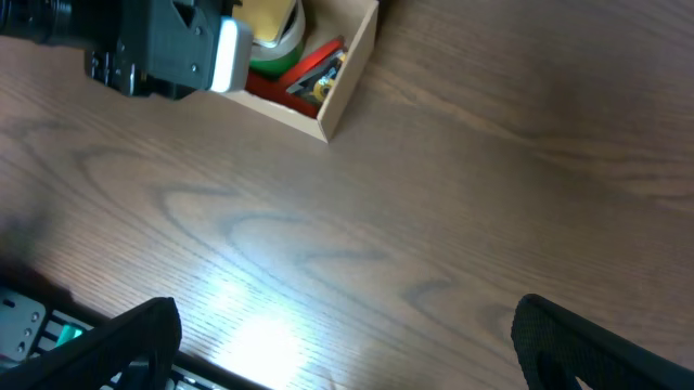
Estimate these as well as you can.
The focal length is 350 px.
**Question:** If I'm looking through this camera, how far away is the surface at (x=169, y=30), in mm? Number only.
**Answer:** 198

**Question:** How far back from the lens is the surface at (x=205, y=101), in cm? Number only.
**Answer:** 44.0

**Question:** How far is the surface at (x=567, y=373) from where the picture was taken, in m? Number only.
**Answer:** 0.079

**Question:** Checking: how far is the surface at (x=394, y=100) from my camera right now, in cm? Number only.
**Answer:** 43.1

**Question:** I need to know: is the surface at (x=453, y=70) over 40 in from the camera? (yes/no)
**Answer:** no

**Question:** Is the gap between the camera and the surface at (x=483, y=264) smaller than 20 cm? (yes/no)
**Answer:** no

